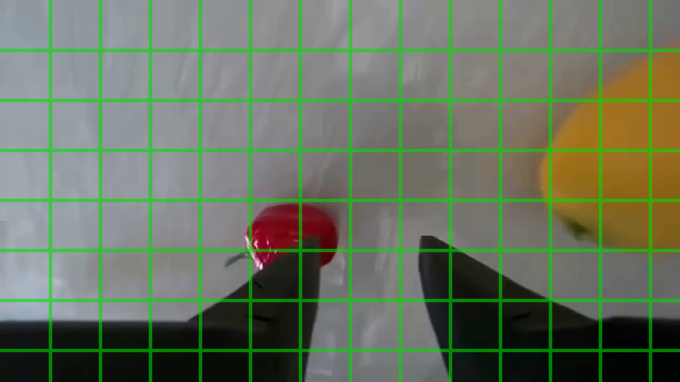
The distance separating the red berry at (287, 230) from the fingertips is 4.2 cm.
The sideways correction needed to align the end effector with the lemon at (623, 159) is 7.3 cm to the right.
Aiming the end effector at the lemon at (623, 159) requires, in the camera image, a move up.
